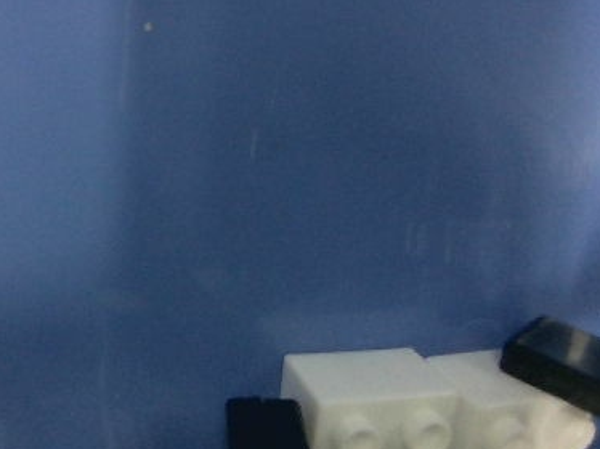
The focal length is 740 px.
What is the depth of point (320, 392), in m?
0.15
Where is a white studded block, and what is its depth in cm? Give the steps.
Pixel: (379, 412)
Edge pixels: (305, 423), (452, 442)
Span in the image = √((452 - 305)² + (442 - 423)²) = 148 px
Physical span ≈ 3.2 cm
Distance from the camera = focal length × physical span / span in the image = 740 × 3.2 / 148 = 16.0 cm
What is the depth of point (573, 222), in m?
0.18
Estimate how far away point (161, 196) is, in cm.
15.1
